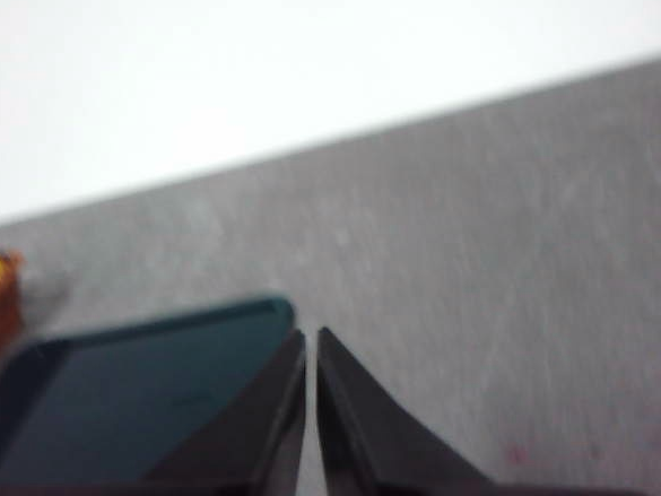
**Question:** Is it a move to the right to line the TCP up with the black tray at (142, 396)?
**Answer:** No

**Question:** What's the approach-axis offset to the black tray at (142, 396) from the fingertips, in metres?
**Answer:** Approx. 0.201m

**Question:** How far is the black tray at (142, 396) displaced vertically from the end effector's aim, in the end effector frame, in metres?
**Answer:** Down 0.183m

